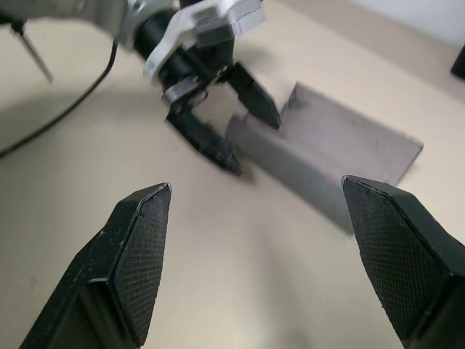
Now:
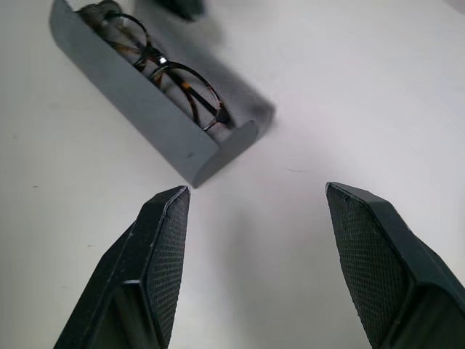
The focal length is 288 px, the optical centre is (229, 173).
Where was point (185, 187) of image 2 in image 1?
on the gripper
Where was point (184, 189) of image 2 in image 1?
on the gripper
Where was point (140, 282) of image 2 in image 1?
on the gripper
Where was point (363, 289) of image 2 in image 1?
on the gripper
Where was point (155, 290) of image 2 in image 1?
on the gripper
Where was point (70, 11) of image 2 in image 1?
moved
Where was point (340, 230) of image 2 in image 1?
on the gripper
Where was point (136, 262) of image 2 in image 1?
on the gripper
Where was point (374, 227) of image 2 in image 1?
on the gripper
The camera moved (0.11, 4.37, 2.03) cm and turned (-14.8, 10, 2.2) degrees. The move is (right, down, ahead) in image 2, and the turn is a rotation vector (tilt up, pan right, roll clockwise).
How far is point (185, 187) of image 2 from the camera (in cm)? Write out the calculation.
In image 1: it moves with the camera, so can't triangulate
Depth by eye ≈ 9.7 cm
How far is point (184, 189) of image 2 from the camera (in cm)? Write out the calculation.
In image 1: it moves with the camera, so can't triangulate
Depth by eye ≈ 9.5 cm
